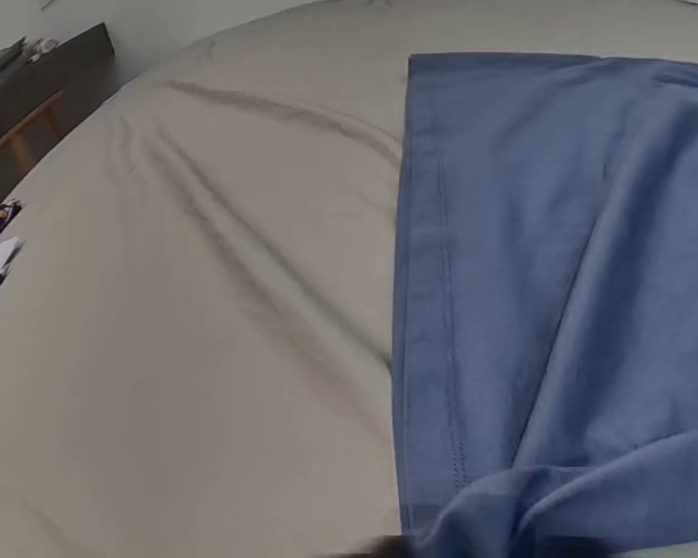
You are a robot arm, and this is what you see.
The camera's distance to pixel [627, 218] comes out to 19 centimetres.
Pixel [309, 355] is at a depth of 18 centimetres.
The 3D distance between pixel [184, 552] and pixel [309, 355] comes to 9 centimetres.
Of pixel [286, 239] and pixel [329, 397], nearest the camera position is pixel [329, 397].
Along the camera's viewing axis, pixel [184, 552] is 14 centimetres out.
Pixel [373, 355] sits 17 centimetres from the camera.
The camera depth at pixel [661, 405] is 13 centimetres.
